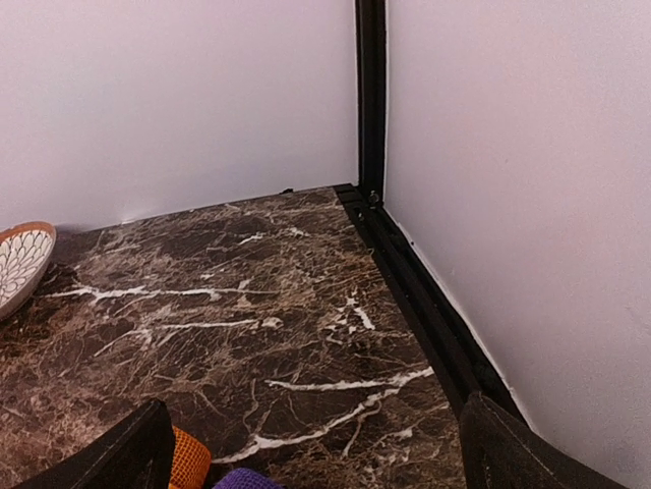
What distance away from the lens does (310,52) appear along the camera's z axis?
1.272 feet

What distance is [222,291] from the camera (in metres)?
0.306

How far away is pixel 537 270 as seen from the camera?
0.683 ft

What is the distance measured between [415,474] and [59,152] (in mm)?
524

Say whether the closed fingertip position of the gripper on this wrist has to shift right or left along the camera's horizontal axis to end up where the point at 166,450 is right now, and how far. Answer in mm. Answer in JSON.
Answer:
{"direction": "left", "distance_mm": 46}

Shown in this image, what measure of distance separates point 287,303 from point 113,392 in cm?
16.1

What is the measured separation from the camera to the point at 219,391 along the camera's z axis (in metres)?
0.222

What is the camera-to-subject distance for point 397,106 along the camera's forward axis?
391 mm

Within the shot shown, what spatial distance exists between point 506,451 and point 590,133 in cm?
17.1

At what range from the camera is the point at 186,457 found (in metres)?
0.147

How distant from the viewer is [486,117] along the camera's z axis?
0.235 meters

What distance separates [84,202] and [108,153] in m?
0.086

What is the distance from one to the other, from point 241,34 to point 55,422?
0.434 meters

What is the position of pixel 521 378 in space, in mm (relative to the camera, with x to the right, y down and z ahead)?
(162, 105, 229)

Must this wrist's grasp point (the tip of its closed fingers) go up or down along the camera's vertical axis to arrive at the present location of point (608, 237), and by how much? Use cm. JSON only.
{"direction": "up", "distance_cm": 5.6}

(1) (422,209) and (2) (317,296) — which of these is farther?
(1) (422,209)

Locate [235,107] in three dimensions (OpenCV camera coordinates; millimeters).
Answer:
(-101, -173, 407)

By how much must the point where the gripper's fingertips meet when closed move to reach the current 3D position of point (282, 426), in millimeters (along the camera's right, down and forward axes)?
(-22, 62, 107)

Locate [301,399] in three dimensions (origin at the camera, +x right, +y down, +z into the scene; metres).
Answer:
(-0.010, 0.102, 0.216)

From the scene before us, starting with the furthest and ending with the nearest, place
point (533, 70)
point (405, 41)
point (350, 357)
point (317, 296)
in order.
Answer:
point (405, 41) → point (317, 296) → point (350, 357) → point (533, 70)

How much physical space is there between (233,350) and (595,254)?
25.4 centimetres

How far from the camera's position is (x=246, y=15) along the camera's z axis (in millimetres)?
345

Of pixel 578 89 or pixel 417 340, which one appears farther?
pixel 417 340

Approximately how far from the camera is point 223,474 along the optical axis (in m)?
0.173

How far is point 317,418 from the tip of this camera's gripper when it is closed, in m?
0.125

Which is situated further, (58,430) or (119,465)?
(58,430)

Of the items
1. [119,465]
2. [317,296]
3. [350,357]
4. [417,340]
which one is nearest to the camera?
[119,465]
